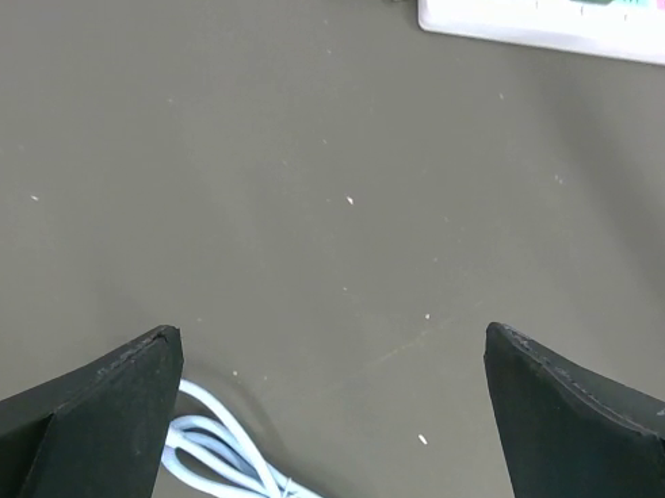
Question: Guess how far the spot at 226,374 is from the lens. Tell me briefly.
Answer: Close to 14.4in.

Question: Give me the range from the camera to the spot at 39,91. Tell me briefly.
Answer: Its depth is about 15.5in.

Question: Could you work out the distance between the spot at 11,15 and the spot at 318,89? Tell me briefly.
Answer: Best guess: 9.5in.

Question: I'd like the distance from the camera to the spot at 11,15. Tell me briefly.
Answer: Around 15.9in.

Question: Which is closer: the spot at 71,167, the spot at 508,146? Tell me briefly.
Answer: Should be the spot at 71,167.

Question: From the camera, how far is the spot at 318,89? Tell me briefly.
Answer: 17.0in or so.

